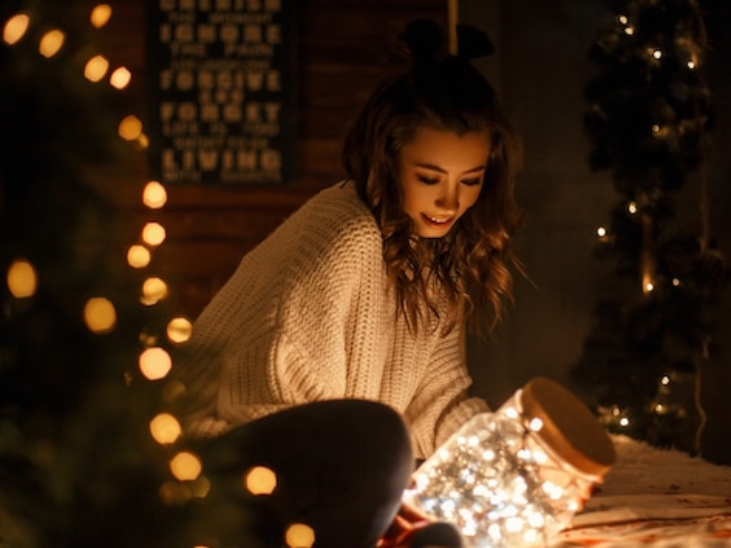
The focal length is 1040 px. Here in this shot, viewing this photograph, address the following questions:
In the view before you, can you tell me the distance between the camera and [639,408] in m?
2.66

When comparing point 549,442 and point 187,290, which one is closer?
point 549,442

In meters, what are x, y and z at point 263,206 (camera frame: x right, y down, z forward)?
(-0.32, -0.21, 3.23)

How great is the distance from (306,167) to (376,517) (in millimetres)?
2009

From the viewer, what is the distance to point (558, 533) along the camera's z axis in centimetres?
155

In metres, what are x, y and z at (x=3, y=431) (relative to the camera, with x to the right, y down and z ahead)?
(-0.27, 0.12, 0.76)

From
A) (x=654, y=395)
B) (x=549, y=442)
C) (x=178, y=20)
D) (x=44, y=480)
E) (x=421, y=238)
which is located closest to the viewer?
(x=44, y=480)

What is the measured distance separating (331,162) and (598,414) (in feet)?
3.80

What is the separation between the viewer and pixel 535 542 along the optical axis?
54.6 inches

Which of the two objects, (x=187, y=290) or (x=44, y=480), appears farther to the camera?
(x=187, y=290)

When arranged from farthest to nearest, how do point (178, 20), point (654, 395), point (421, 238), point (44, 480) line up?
point (178, 20) > point (654, 395) > point (421, 238) > point (44, 480)

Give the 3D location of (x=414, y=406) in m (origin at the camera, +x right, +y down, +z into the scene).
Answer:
(0.08, 0.23, 1.78)

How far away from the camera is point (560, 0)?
2.89 m

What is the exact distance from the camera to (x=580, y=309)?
2873 millimetres

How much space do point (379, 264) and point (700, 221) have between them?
152 cm

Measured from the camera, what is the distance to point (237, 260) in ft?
10.6

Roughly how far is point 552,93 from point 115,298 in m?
2.27

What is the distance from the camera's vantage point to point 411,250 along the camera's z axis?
5.46ft

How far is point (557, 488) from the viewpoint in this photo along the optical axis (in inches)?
53.1

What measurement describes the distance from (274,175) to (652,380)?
129 centimetres

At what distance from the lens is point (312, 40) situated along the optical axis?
3.27 metres

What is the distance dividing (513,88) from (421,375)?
4.50 ft

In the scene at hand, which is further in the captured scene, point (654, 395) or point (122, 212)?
point (654, 395)
